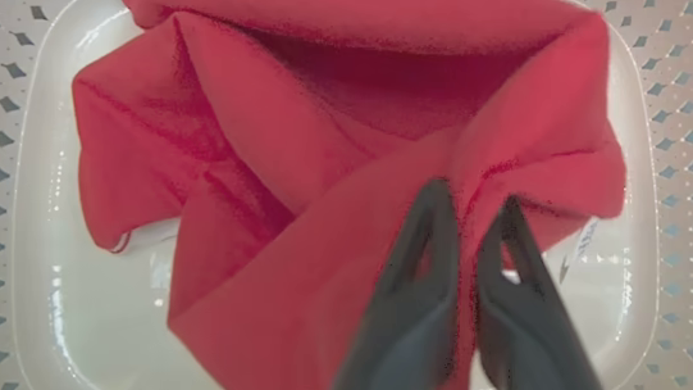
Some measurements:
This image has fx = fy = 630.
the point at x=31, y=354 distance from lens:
23.6 centimetres
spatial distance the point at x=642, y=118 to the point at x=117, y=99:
17.9 centimetres
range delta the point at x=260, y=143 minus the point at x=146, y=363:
-6.3 centimetres
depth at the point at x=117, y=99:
20.7 centimetres
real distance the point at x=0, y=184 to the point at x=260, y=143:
10.9 centimetres
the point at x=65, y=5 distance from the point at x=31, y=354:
11.7 centimetres
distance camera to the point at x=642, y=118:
21.9 centimetres
